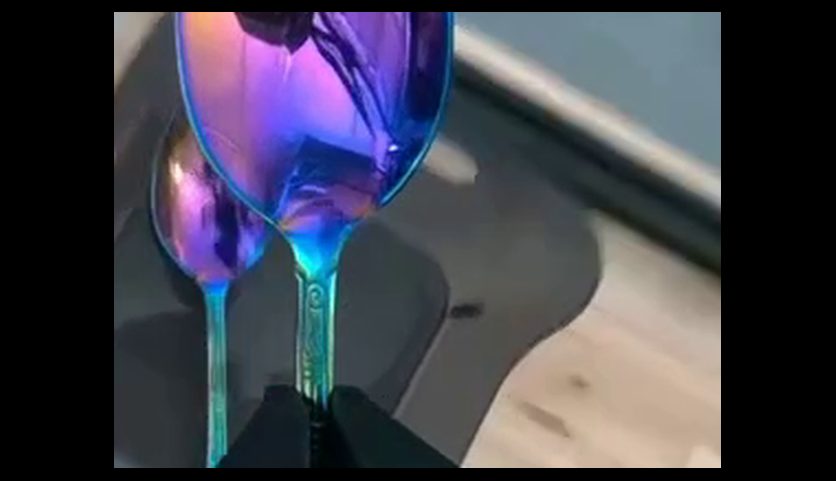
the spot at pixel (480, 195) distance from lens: 29.0 cm
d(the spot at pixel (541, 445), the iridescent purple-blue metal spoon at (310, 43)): 22.0 cm
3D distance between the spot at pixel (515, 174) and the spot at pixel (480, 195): 1.7 cm
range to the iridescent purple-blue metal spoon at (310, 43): 10.5 cm
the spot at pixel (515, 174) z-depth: 29.7 cm
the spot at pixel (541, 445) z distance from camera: 28.6 cm
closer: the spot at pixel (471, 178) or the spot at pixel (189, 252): The spot at pixel (189, 252)
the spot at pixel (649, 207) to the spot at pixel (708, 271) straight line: 4.0 cm
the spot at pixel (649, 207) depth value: 30.7 cm
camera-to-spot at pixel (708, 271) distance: 32.1 cm
